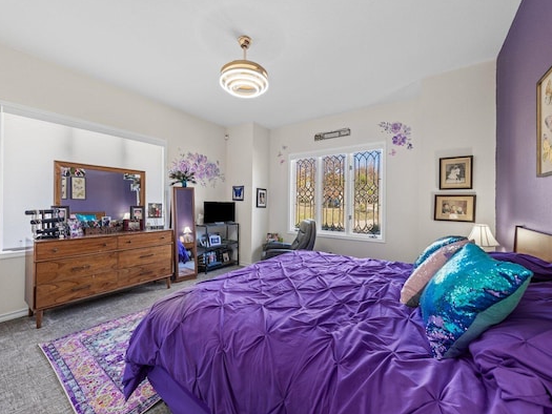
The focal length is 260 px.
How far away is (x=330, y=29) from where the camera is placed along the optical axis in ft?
7.37

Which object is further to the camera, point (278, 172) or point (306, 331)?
point (278, 172)

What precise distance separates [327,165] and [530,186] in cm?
285

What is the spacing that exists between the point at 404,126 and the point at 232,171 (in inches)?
117

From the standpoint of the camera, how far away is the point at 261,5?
1986 mm

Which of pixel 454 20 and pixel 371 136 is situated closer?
pixel 454 20

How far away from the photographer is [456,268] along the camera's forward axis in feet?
3.61

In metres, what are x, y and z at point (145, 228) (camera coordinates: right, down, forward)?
(-1.84, 0.30, 3.63)

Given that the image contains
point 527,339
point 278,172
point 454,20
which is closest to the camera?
point 527,339

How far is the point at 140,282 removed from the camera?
3265 millimetres

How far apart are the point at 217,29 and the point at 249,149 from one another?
2.50 meters

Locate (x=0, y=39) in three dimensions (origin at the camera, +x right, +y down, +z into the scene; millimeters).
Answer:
(-2659, -1622, 2440)

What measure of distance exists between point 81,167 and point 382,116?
13.5 ft

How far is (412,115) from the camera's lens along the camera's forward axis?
3598 mm

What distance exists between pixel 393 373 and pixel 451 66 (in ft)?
10.7

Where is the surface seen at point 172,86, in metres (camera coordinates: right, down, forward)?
(-1.34, -1.58, 3.32)

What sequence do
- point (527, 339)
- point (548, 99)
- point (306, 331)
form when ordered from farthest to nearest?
point (548, 99)
point (306, 331)
point (527, 339)

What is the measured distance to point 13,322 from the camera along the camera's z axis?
256 centimetres

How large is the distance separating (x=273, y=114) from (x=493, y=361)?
4.09 m

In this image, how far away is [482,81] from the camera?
2765 millimetres

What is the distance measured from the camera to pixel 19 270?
270 centimetres

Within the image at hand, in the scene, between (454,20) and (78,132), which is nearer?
(454,20)

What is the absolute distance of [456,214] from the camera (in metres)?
2.94
